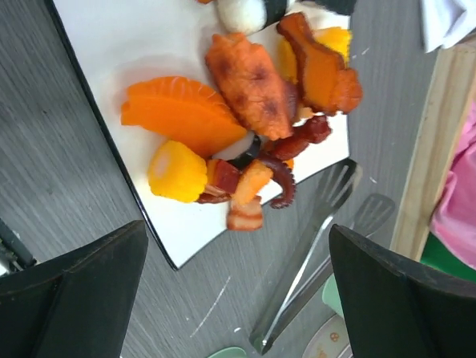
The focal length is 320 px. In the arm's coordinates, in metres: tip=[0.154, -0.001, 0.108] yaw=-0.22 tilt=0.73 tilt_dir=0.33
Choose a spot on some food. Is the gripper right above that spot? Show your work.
Food: at (249, 82)
Where the gripper would land: (177, 181)
Offset right in the image ≈ 0.051 m
Offset up in the image ≈ 0.053 m
Image right, in the arm's axes = (cos(yaw), sin(yaw)) = (cos(-0.22), sin(-0.22)) = (0.976, -0.218)
Image up, in the arm's axes = (-sin(yaw), cos(yaw)) = (0.218, 0.976)
Move = offset right × image right + offset up × image up = 0.051 × (0.976, -0.218) + 0.053 × (0.218, 0.976) = (0.061, 0.041) m
New position = tip + move = (0.154, -0.001) + (0.061, 0.041) = (0.215, 0.040) m
Distance to move = √(0.061² + 0.041²) = 0.073 m
Lined up (within 0.02 m)? 0.073 ≥ 0.02, so no
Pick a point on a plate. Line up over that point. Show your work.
Plate: at (123, 43)
Where the gripper would land: (177, 181)
Offset right in the image ≈ -0.011 m
Offset up in the image ≈ 0.075 m
Image right, in the arm's axes = (cos(yaw), sin(yaw)) = (cos(-0.22), sin(-0.22)) = (0.976, -0.218)
Image up, in the arm's axes = (-sin(yaw), cos(yaw)) = (0.218, 0.976)
Move = offset right × image right + offset up × image up = -0.011 × (0.976, -0.218) + 0.075 × (0.218, 0.976) = (0.006, 0.076) m
New position = tip + move = (0.154, -0.001) + (0.006, 0.076) = (0.160, 0.075) m
Distance to move = √(0.006² + 0.076²) = 0.076 m
Lined up to begin with (within 0.02 m)? 0.076 ≥ 0.02, so no
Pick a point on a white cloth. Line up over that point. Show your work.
White cloth: at (448, 19)
Where the gripper would land: (177, 181)
Offset right in the image ≈ 0.353 m
Offset up in the image ≈ 0.087 m
Image right, in the arm's axes = (cos(yaw), sin(yaw)) = (cos(-0.22), sin(-0.22)) = (0.976, -0.218)
Image up, in the arm's axes = (-sin(yaw), cos(yaw)) = (0.218, 0.976)
Move = offset right × image right + offset up × image up = 0.353 × (0.976, -0.218) + 0.087 × (0.218, 0.976) = (0.363, 0.008) m
New position = tip + move = (0.154, -0.001) + (0.363, 0.008) = (0.517, 0.007) m
Distance to move = √(0.363² + 0.008²) = 0.363 m
Lined up to begin with (within 0.02 m)? 0.363 ≥ 0.02, so no
